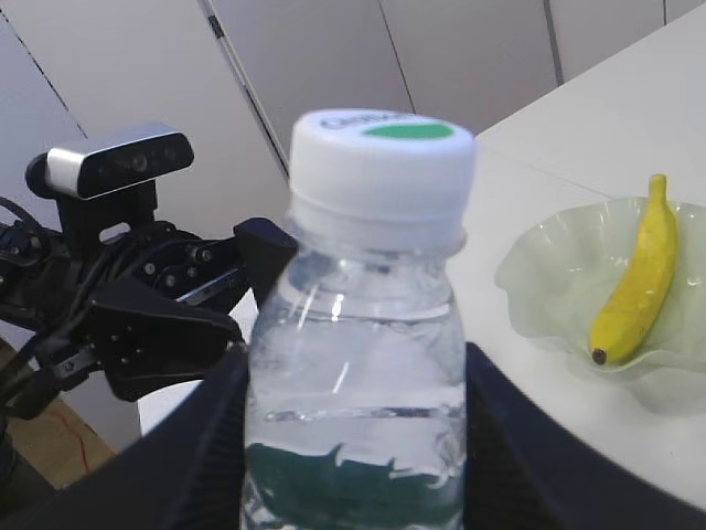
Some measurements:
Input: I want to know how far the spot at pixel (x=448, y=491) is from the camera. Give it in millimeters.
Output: about 94 mm
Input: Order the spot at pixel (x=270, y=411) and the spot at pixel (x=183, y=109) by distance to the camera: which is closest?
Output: the spot at pixel (x=270, y=411)
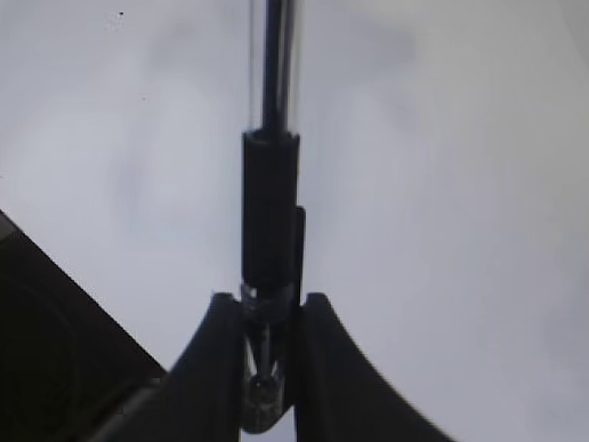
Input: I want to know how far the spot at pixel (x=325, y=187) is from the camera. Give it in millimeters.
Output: about 374 mm
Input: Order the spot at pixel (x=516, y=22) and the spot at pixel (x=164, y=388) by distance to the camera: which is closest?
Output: the spot at pixel (x=164, y=388)
